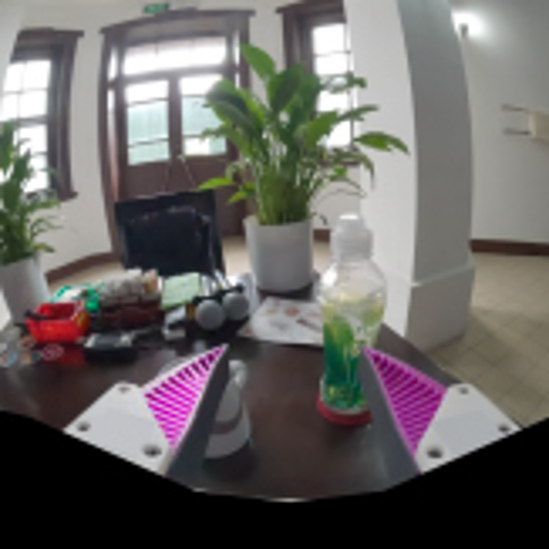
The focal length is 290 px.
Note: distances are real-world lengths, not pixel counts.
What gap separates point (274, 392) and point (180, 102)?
3.778 metres

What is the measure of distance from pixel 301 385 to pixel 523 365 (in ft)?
4.634

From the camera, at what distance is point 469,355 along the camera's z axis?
1.250 m

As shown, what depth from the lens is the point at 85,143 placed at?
2.697m

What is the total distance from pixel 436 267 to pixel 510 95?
243.1 centimetres

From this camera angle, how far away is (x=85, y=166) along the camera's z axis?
9.196 feet

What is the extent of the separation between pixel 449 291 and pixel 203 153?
326.6 centimetres

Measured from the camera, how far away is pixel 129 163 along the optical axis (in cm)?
328.9

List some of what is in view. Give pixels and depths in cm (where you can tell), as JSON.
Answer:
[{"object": "clear glass", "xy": [345, 365]}, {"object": "white column", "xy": [395, 95], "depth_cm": 99.1}, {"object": "dark round table", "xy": [277, 459], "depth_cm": 27.7}, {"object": "leafy plant", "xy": [284, 180], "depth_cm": 59.5}]

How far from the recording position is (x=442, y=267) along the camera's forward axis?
1.241 m

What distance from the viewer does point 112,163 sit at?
9.972 feet

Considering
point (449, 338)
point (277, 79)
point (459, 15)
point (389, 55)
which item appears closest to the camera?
point (277, 79)

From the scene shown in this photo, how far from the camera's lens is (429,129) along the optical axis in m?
0.975

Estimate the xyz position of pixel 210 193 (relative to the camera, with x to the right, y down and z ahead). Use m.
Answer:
(-0.262, -0.320, 1.140)

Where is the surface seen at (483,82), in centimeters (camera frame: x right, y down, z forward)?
(214.4, -188.6, 192.3)

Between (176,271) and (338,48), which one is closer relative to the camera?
(176,271)

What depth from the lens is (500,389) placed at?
0.961 m

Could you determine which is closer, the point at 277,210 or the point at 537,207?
the point at 277,210
